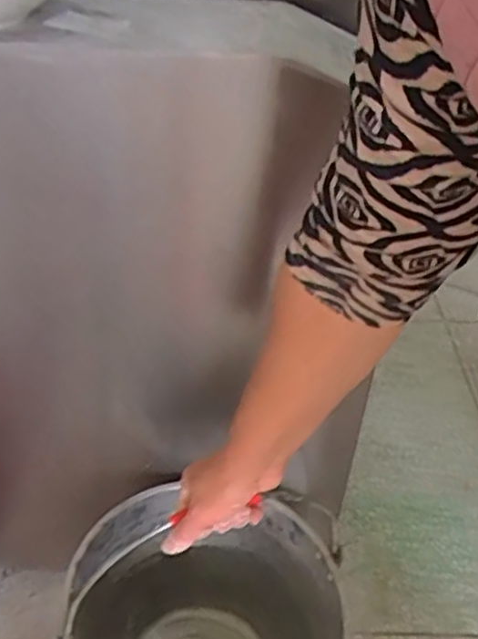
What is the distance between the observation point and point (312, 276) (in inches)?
17.94

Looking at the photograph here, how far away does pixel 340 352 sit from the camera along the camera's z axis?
1.680ft

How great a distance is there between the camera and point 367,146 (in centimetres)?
33.0

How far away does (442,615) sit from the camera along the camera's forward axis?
1.161 meters

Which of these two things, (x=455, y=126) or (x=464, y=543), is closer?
(x=455, y=126)

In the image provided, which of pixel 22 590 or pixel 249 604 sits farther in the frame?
pixel 22 590

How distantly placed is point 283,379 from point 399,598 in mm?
818

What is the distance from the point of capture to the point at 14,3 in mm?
596

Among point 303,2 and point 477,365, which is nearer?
point 303,2

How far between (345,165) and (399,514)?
1.075 meters

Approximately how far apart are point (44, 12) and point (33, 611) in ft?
3.090

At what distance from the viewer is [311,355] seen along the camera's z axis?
51.7cm

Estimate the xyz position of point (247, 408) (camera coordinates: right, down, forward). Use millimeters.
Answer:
(6, 72, 555)

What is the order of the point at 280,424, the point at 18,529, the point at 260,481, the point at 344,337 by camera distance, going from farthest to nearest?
the point at 18,529
the point at 260,481
the point at 280,424
the point at 344,337

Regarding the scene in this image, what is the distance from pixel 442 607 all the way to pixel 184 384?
64.1 centimetres

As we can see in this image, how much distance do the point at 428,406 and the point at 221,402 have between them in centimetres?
74.0

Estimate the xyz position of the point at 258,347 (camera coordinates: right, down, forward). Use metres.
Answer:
(0.025, 0.038, 0.930)

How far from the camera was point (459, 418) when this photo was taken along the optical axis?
1.511m

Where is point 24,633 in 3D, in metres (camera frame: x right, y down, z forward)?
(-0.351, 0.512, 1.113)

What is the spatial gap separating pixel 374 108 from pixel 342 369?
25.1 cm

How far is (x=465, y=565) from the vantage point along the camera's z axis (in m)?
1.237

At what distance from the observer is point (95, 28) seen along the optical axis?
583 millimetres

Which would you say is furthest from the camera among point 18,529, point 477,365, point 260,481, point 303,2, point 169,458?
point 477,365
